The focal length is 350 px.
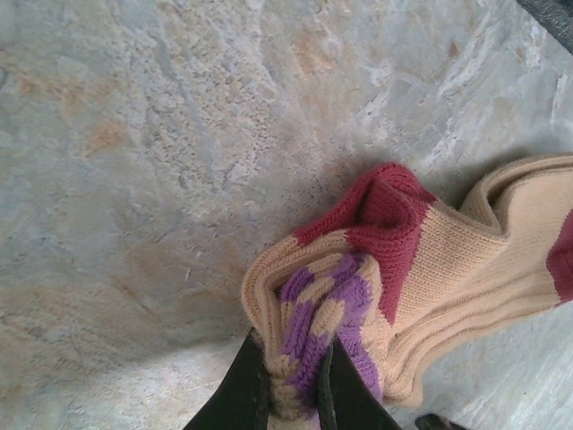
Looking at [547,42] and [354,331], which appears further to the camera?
[547,42]

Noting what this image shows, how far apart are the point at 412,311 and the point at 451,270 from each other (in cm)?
2.0

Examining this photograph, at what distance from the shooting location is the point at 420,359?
140 millimetres

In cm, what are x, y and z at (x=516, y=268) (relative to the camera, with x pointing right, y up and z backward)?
(10.4, -2.3, -15.6)

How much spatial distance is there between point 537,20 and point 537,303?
128mm

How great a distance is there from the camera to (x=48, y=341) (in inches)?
2.95

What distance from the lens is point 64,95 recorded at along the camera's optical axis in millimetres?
63

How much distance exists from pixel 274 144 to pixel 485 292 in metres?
0.12

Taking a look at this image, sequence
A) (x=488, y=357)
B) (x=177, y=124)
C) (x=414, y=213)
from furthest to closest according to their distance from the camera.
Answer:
(x=488, y=357) → (x=414, y=213) → (x=177, y=124)

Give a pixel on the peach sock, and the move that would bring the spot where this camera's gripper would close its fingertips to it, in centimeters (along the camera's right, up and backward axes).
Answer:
[448, 260], offset (5.2, 1.9, -1.9)

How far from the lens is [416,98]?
0.11 metres

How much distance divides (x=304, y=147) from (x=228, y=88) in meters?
0.03

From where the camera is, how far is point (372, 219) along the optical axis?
10.2 cm

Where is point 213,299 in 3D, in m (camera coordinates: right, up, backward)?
(-0.019, -0.022, -0.093)

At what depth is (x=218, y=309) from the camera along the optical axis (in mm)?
95

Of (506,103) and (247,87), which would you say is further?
(506,103)

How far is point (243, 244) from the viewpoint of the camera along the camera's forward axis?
0.09 metres

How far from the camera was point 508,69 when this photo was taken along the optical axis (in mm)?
129
